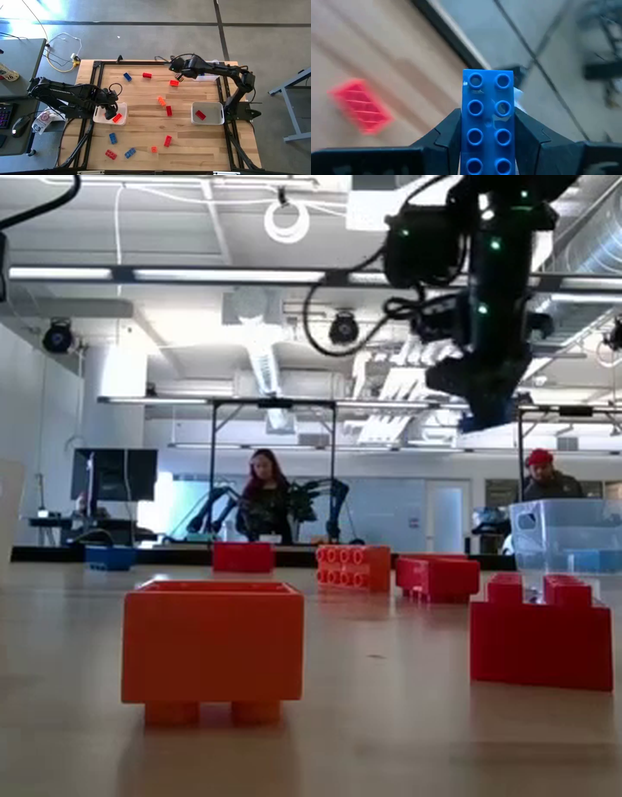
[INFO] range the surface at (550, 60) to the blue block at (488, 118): 2.32 m
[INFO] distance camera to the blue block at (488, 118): 0.09 m
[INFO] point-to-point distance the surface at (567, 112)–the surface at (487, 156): 2.49 m
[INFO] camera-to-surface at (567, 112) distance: 2.16 m
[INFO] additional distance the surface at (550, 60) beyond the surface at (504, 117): 2.01 m
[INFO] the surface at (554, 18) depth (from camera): 2.30 m
